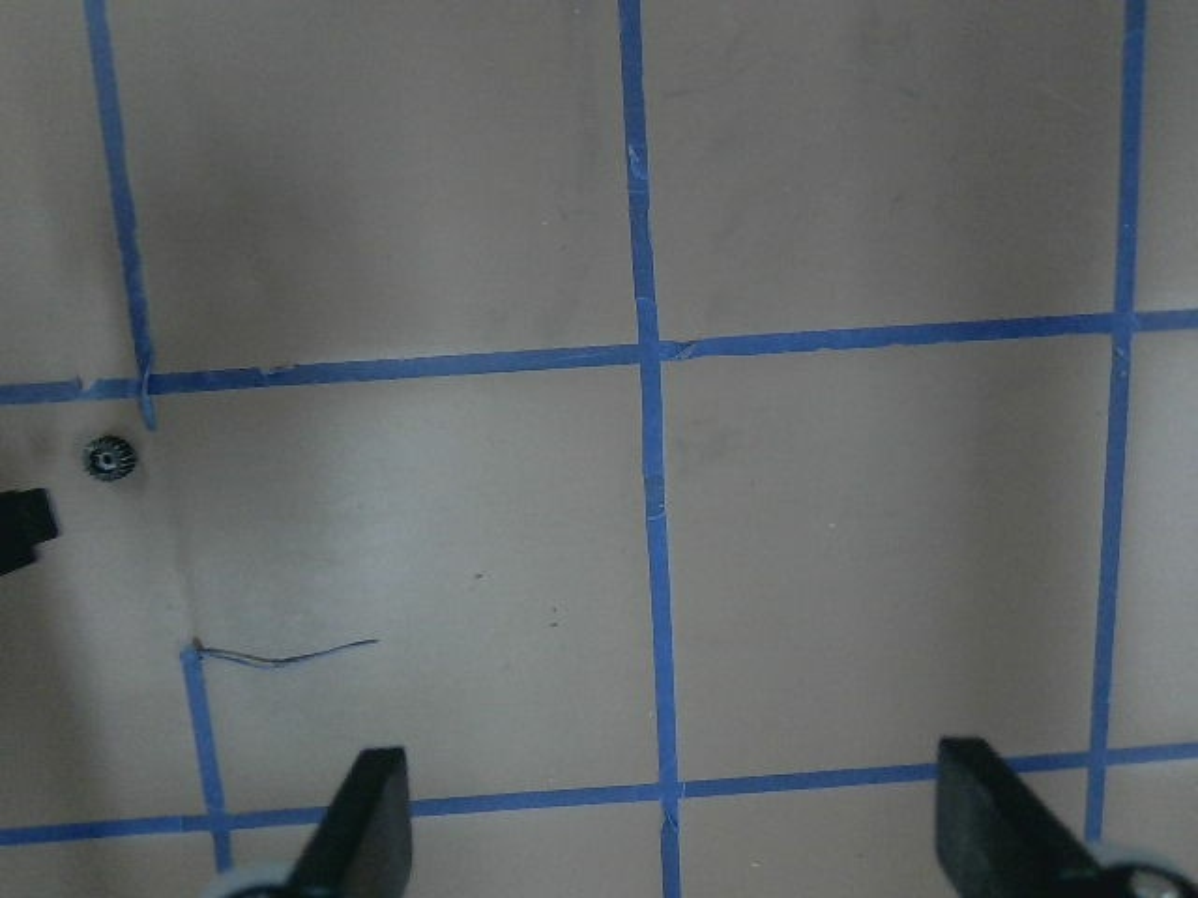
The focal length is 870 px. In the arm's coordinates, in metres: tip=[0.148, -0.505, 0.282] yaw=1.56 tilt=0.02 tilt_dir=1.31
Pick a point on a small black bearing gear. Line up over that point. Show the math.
Small black bearing gear: pixel (109, 459)
Where the gripper would land: (614, 496)
Error right in the picture ~ -0.250 m
Error up in the picture ~ 0.026 m
Picture right, in the arm's axes = (cos(yaw), sin(yaw)) = (cos(1.56), sin(1.56)) = (0.011, 1.000)
Picture up, in the arm's axes = (-sin(yaw), cos(yaw)) = (-1.000, 0.011)
Move = error right * picture right + error up * picture up = -0.250 * (0.011, 1.000) + 0.026 * (-1.000, 0.011) = (-0.029, -0.250) m
Target = tip + move = (0.148, -0.505) + (-0.029, -0.250) = (0.119, -0.755) m
Distance to move = sqrt((-0.029)**2 + (-0.250)**2) = 0.252 m
Lined up to begin with (within 0.02 m)? 0.252 >= 0.02, so no
